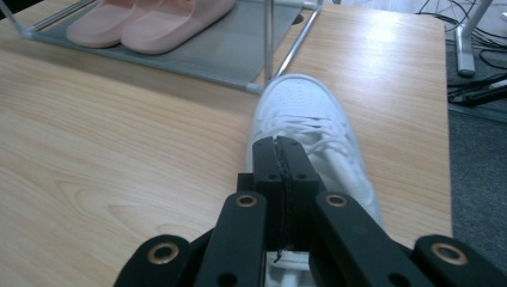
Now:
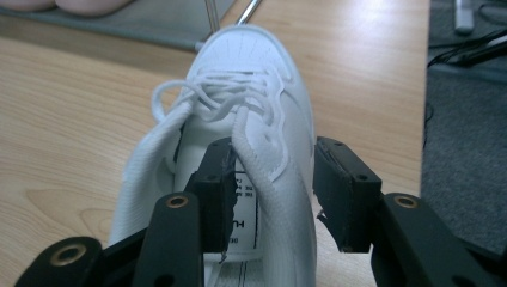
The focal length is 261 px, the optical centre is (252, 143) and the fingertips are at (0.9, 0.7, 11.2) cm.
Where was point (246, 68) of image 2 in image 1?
[313, 114]
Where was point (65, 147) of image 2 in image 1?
[138, 169]
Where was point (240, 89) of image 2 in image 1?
[315, 132]
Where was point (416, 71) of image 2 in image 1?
[440, 117]
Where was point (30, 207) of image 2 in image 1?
[114, 220]
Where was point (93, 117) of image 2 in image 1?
[160, 144]
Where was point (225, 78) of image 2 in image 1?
[298, 122]
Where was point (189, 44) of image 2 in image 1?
[241, 84]
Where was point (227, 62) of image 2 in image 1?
[295, 108]
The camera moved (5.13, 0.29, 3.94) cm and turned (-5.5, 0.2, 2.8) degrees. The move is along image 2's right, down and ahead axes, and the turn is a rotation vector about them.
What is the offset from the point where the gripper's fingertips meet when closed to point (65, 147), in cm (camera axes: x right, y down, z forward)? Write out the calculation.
Match in image 1: (138, 169)
Lens distortion: small
With the camera's turn undone = (138, 169) rotated by (5.5, -0.2, -2.8) degrees = (138, 149)
Disparity in x = 138 - 65 = 73 px
Pixels from centre = 138 - 252 = -114 px
Depth = (focal length × move right - pixels from centre × move ahead) / disparity = (261 × 5.13 - (-114) × 3.94) / 73 = (1338.93 - (-449.16)) / 73 = 1788.09 / 73 = 24.5 cm
Right of the camera ≈ -17.8 cm
Down from the camera ≈ 0.4 cm
From the fingertips = (right, down, depth) - fingertips = (-17.8, 0.4, 24.5) - (0.9, 0.7, 11.2) = (-18.7, -0.3, 13.3) cm
Would closing now pinch that exact spot? no
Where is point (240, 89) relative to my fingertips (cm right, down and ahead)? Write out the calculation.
Match in image 1: (315, 132)
Lens distortion: small
With the camera's turn undone = (315, 132) rotated by (5.5, -0.2, -2.8) degrees = (313, 104)
Disparity in x = 313 - 240 = 73 px
Pixels from centre = 313 - 252 = 61 px
Depth = (focal length × move right - pixels from centre × move ahead) / disparity = (261 × 5.13 - 61 × 3.94) / 73 = (1338.93 - 240.34) / 73 = 1098.59 / 73 = 15.0 cm
Right of the camera = (x - centre x) × depth / focal length = (240 - 252) × 15.0 / 261 = -0.7 cm
Down from the camera = (y - centre y) × depth / focal length = (89 - 143) × 15.0 / 261 = -3.1 cm
From the fingertips = (right, down, depth) - fingertips = (-0.7, -3.1, 15.0) - (0.9, 0.7, 11.2) = (-1.6, -3.8, 3.8) cm
Would closing now pinch that exact spot? no
